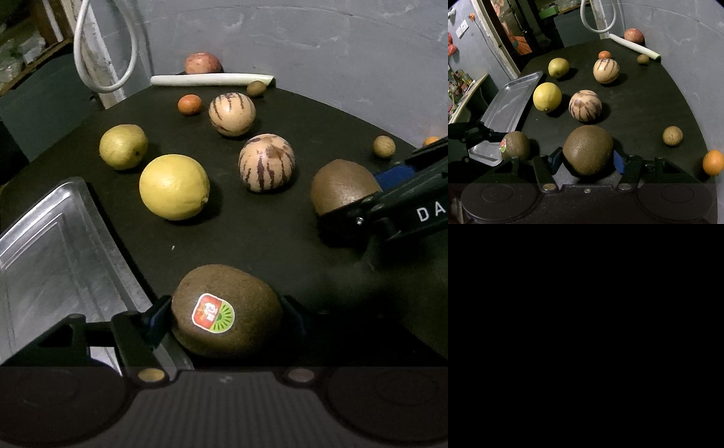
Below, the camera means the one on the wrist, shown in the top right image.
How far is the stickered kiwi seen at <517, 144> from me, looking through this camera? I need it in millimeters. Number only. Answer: 170
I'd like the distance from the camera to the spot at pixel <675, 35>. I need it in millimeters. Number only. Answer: 158
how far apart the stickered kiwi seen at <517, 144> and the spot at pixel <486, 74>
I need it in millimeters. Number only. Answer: 1061
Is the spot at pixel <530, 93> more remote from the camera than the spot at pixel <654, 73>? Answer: Yes
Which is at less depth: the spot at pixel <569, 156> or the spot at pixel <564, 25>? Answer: spot at pixel <569, 156>
